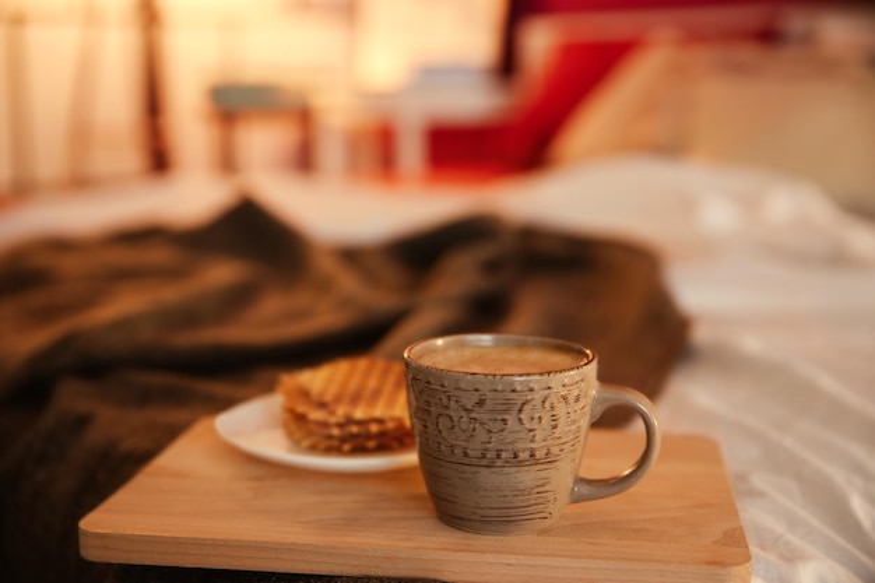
Hey, how wide's the square waffle cookie @ 347,406?
[A] 0.071 m [B] 0.047 m [C] 0.160 m [D] 0.106 m
=> A
Looking at this picture, how long is the cup handle @ 646,456?
[A] 0.038 m [B] 0.026 m [C] 0.056 m
=> C
Does the ceramic cup @ 510,429 fit in 0.05 m of space side to side?
[A] Yes [B] No
=> B
Tell me which of the ceramic cup @ 510,429 and the square waffle cookie @ 347,406 is more distant from the lens.
[A] the ceramic cup [B] the square waffle cookie
=> B
How broad is the cup handle @ 646,456?
[A] 0.037 m [B] 0.017 m
=> A
